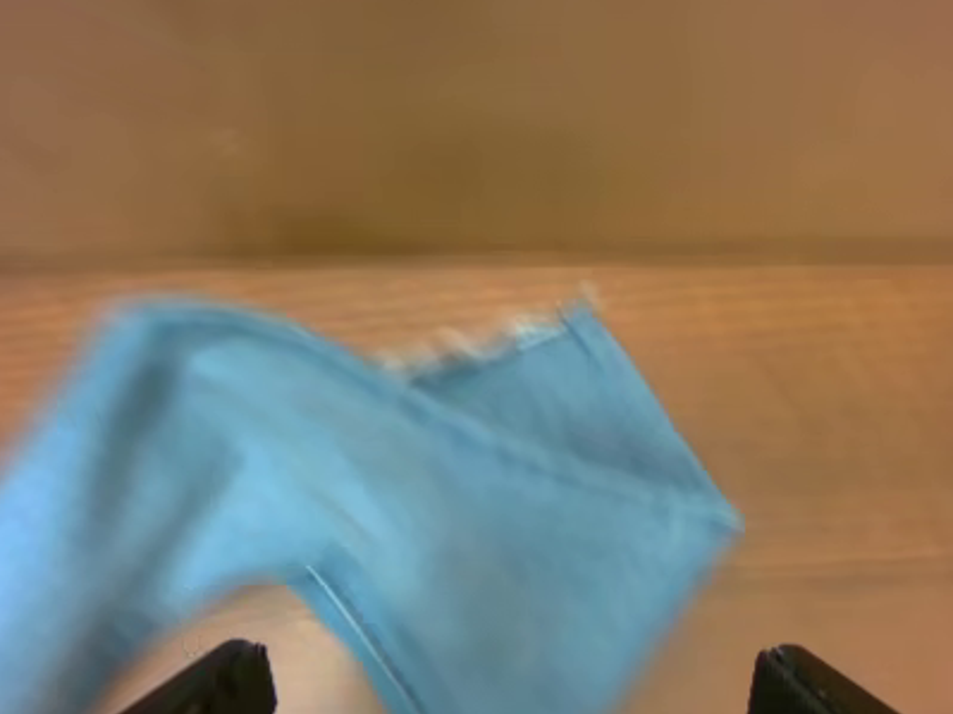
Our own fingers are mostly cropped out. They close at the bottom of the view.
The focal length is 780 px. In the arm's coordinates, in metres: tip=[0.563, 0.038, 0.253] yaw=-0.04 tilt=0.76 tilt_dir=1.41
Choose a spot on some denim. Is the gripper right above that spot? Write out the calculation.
Denim: at (476, 500)
Where the gripper would land: (440, 666)
Error right in the image: about 0.015 m
Error up in the image: about 0.075 m
Image right, in the arm's axes = (cos(yaw), sin(yaw)) = (cos(-0.04), sin(-0.04)) = (0.999, -0.040)
Image up, in the arm's axes = (-sin(yaw), cos(yaw)) = (0.040, 0.999)
Move = error right * image right + error up * image up = 0.015 * (0.999, -0.040) + 0.075 * (0.040, 0.999) = (0.018, 0.074) m
Goal = tip + move = (0.563, 0.038) + (0.018, 0.074) = (0.581, 0.112) m
Distance to move = sqrt(0.018^2 + 0.074^2) = 0.076 m
Lined up (within 0.02 m)? 0.076 >= 0.02, so no
